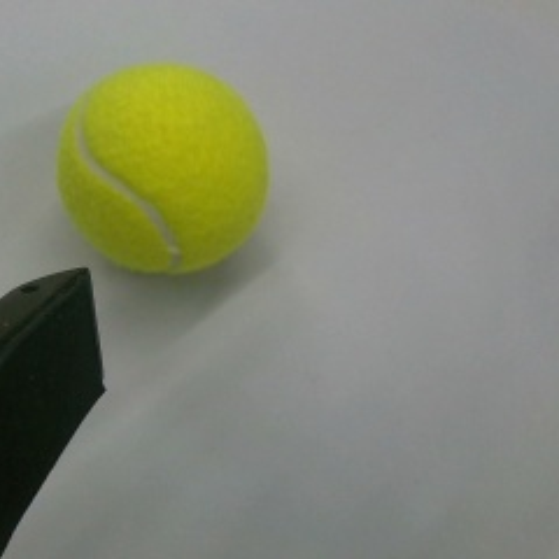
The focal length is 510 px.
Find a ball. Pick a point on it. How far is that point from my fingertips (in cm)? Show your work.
Where the fingertips would meet: at (334, 288), depth ≈ 11.2 cm
Ball: at (161, 168), depth ≈ 13.4 cm
Forward = object depth - fingertip depth = 13.4 - 11.2 = 2.2 cm
Right of the fingertips ≈ -4.4 cm
Down from the fingertips ≈ -3.1 cm
Distance = √(forward² + right² + down²) = √(2.2² + (-4.4)² + (-3.1)²) = 5.8 cm
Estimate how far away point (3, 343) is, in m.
0.068
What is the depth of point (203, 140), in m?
0.137
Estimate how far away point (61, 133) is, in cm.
14.8
